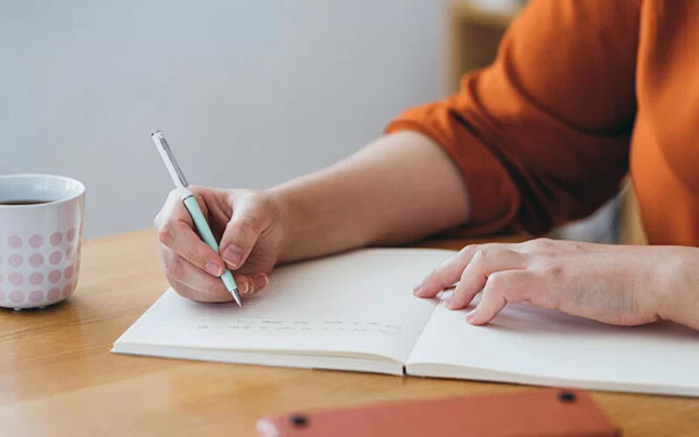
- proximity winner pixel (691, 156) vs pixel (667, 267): pixel (667, 267)
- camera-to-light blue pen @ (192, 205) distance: 92.7 cm
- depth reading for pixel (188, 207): 92.7 cm
